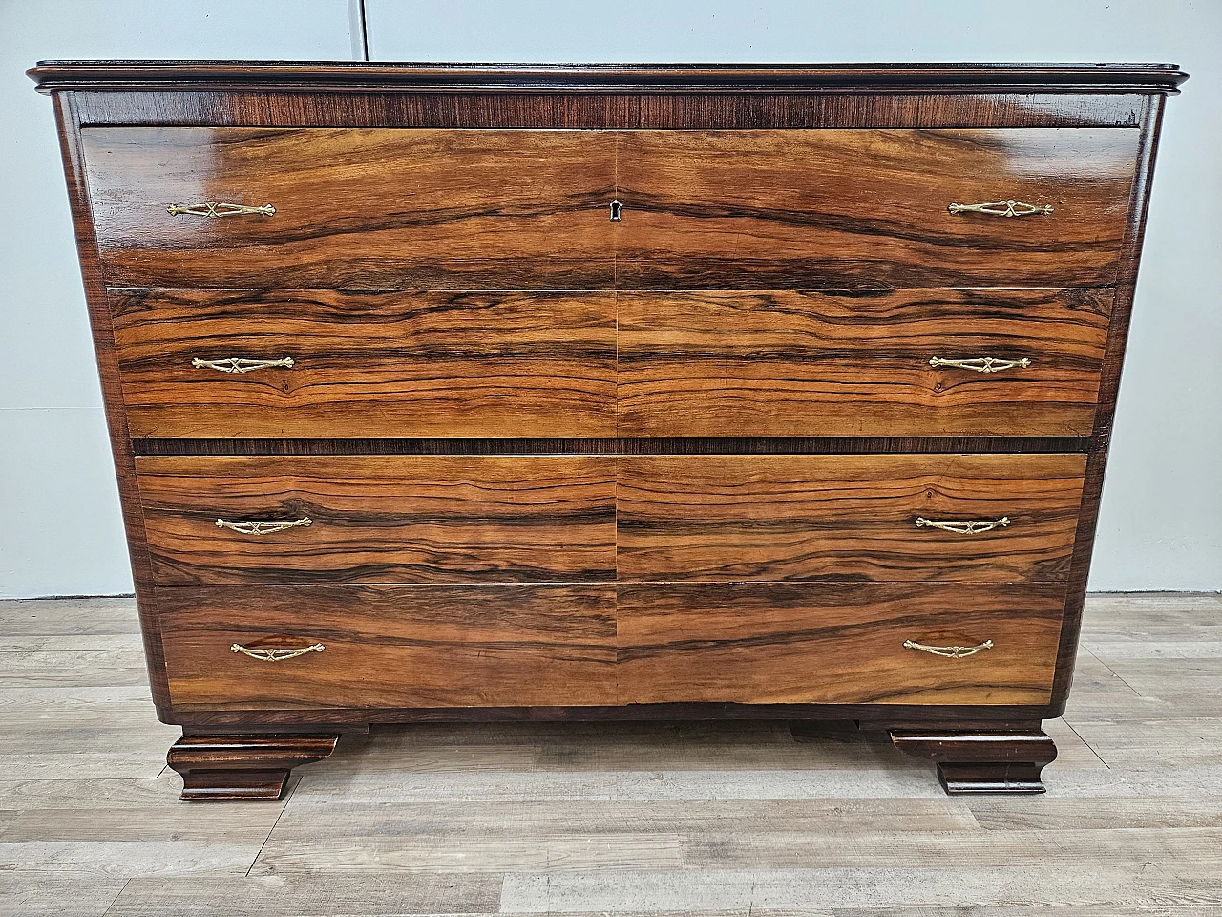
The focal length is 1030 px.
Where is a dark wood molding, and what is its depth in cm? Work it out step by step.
Pixel: (601, 77)
Edge pixels: (37, 77), (1183, 77)
Size in the image = 1183 − 37 = 1146 px
True size ≈ 125.6 cm
Depth = focal length × true size ÷ size in the image = 1030 × 125.6 ÷ 1146 = 112.9 cm
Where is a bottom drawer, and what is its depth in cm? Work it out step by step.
Pixel: (607, 645)
Edge pixels: (168, 650), (1060, 632)
Size in the image = √((1060 − 168)² + (650 − 632)²) = 892 px
True size ≈ 112.0 cm
Depth = focal length × true size ÷ size in the image = 1030 × 112.0 ÷ 892 = 129.3 cm
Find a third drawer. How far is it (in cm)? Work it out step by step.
Pixel: (614, 520)
Edge pixels: (144, 520), (1076, 520)
Size in the image = 1076 − 144 = 932 px
True size ≈ 113.0 cm
Depth = focal length × true size ÷ size in the image = 1030 × 113.0 ÷ 932 = 124.9 cm
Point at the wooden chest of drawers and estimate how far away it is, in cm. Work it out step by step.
Pixel: (612, 395)
Edge pixels: (108, 395), (1117, 378)
Size in the image = √((1117 − 108)² + (395 − 378)²) = 1009 px
True size ≈ 118.6 cm
Depth = focal length × true size ÷ size in the image = 1030 × 118.6 ÷ 1009 = 121.1 cm
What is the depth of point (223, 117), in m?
1.15
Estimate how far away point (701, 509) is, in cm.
125.5
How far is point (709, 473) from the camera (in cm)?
124.3
